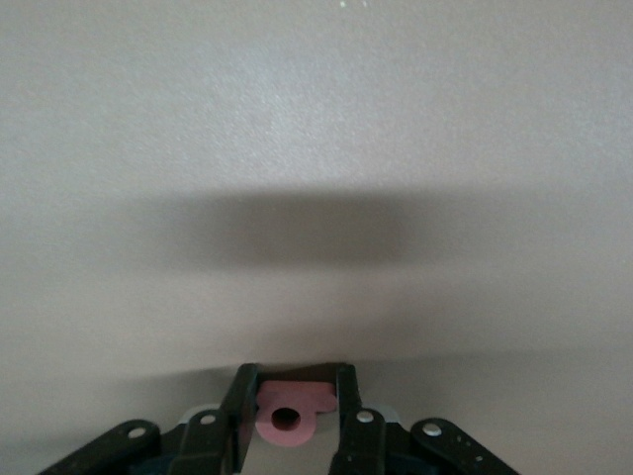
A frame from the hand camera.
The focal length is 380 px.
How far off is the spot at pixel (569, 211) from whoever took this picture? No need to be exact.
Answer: 15 centimeters
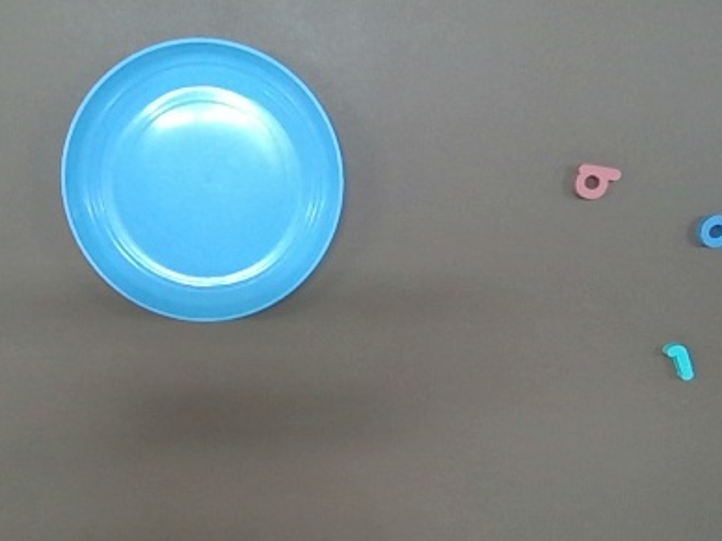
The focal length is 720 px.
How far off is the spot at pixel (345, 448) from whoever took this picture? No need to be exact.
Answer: 57 centimeters
